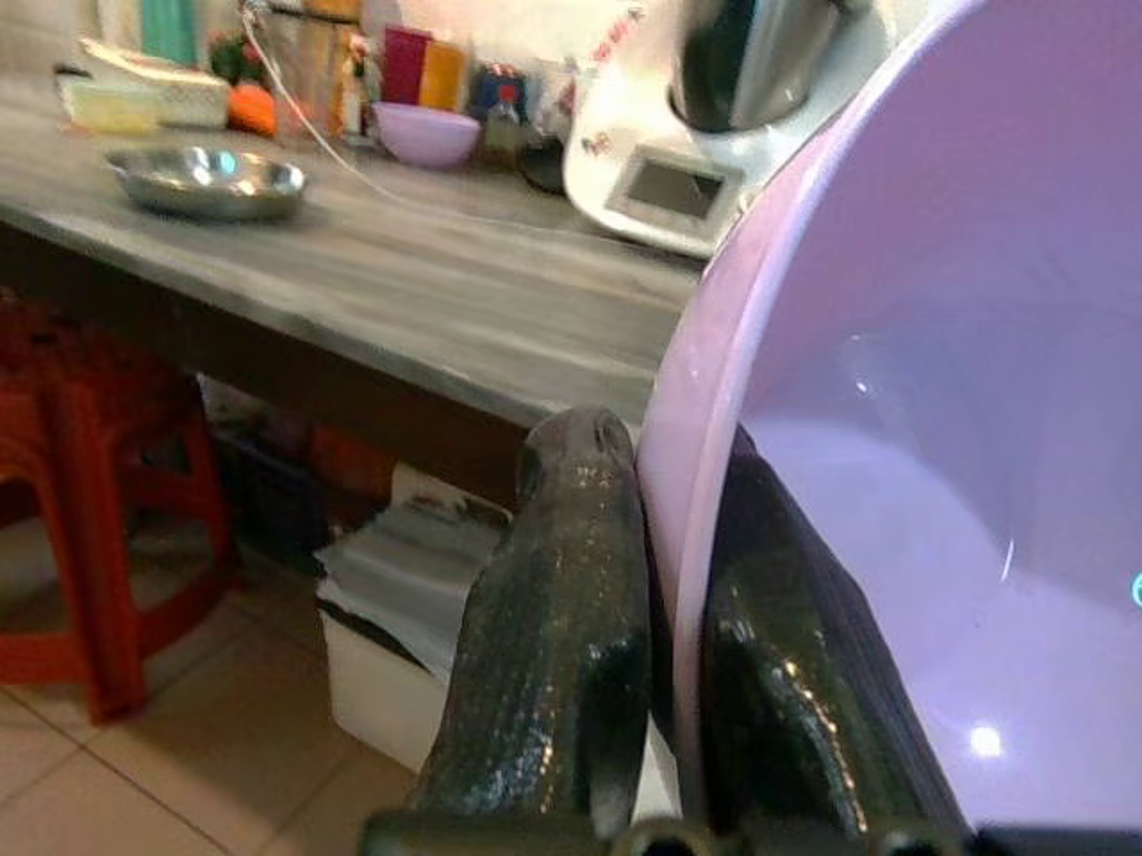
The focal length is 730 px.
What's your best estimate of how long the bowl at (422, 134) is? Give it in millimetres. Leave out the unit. 123
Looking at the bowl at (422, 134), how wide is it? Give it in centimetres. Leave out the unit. 6.9
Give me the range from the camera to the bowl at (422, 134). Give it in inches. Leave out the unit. 35.9
